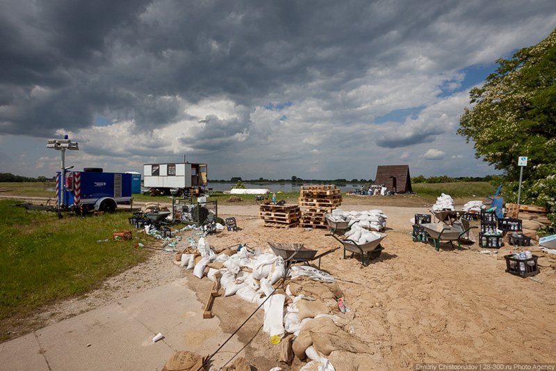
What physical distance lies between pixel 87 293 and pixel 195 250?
8.60 feet

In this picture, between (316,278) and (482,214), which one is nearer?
(316,278)

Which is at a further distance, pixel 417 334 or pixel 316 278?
pixel 316 278

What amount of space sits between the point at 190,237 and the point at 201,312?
5662 mm

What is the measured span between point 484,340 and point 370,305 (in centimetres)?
154

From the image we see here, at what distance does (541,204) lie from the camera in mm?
10492

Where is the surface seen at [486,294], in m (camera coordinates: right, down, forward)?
(3.94, 2.06, 4.89)

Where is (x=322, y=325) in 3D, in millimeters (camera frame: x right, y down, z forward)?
(606, 1888, 3492)

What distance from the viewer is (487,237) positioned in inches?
320

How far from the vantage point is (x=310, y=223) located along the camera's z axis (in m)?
11.5

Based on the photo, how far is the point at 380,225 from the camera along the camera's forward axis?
1010cm

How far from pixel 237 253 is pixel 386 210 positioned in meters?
14.1

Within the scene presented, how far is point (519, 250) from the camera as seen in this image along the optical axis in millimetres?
7223

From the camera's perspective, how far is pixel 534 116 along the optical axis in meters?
14.8

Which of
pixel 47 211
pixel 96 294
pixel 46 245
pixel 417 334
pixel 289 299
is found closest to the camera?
pixel 417 334

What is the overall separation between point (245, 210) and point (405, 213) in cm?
1065

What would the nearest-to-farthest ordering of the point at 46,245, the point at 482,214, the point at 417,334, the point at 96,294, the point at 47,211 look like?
the point at 417,334
the point at 96,294
the point at 46,245
the point at 482,214
the point at 47,211

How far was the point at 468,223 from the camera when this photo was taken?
8.89 meters

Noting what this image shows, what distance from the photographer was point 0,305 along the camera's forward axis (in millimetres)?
4777

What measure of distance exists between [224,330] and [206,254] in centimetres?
299

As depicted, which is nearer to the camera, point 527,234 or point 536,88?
point 527,234

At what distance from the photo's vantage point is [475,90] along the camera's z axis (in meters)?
21.2

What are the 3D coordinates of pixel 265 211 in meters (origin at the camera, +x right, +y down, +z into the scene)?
(-0.60, 1.20, 12.07)
